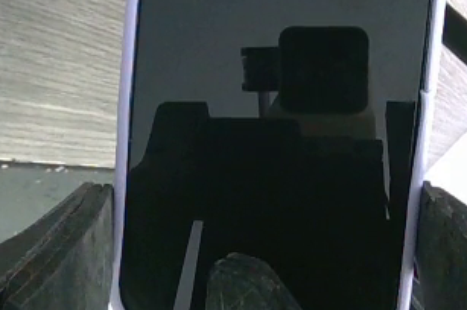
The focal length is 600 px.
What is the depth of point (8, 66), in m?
0.20
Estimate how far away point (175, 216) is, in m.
0.14
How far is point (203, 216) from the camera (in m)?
0.14
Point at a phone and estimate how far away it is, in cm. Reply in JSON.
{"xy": [288, 18], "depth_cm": 13.3}
